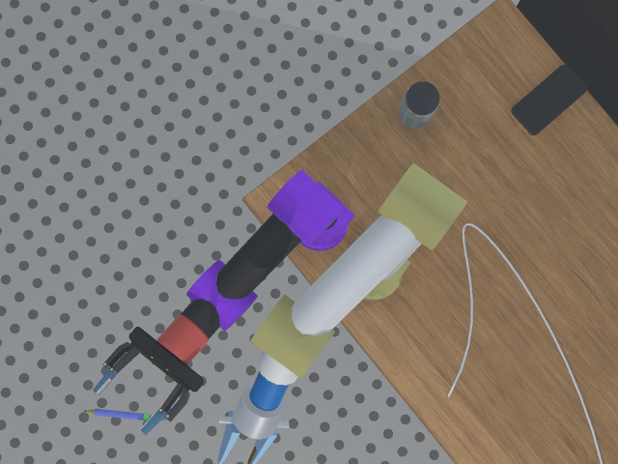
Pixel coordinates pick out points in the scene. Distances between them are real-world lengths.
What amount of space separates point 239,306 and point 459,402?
1.725 ft

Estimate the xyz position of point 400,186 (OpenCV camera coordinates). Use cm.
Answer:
(11.9, -6.0, 168.9)

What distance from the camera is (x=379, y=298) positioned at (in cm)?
239.7

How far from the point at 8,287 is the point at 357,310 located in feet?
3.965

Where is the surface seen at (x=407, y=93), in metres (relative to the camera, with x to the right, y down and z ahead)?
(0.182, -0.254, 2.373)

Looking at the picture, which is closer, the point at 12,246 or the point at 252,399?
the point at 252,399

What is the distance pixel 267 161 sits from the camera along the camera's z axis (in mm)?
3360

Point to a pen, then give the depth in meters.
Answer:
[119,414], 2.087 meters

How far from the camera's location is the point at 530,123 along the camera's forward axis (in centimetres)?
248.8

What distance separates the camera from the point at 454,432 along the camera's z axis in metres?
2.397

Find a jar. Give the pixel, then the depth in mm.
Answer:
(418, 105), 2370 mm

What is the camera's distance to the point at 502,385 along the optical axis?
7.922 feet

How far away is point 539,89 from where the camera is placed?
2.499 meters

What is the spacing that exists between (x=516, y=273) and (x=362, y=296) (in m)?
0.751

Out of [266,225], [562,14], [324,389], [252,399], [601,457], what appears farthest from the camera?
[324,389]

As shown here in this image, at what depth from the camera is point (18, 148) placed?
3.335 m

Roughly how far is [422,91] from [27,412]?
1.439 metres

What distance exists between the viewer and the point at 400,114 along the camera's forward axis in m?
2.460

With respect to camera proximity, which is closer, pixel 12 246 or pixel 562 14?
pixel 562 14
